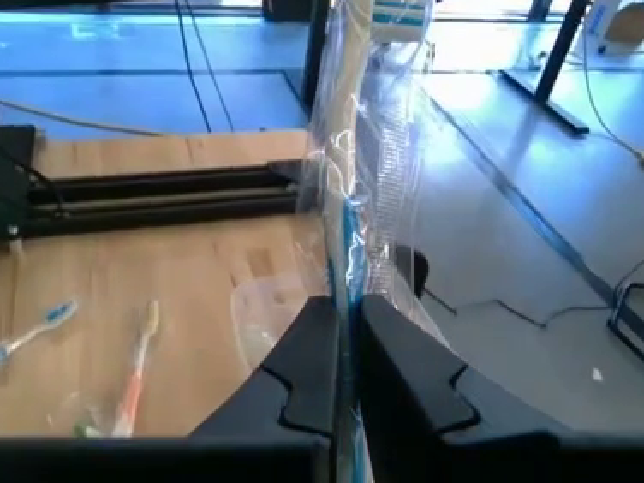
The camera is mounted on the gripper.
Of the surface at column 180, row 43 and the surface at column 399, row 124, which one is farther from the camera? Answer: the surface at column 180, row 43
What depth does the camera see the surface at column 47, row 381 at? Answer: 16.2 inches
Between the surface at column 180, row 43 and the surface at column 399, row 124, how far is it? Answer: 131.6 inches
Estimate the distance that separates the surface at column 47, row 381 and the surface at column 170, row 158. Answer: 13.0 inches
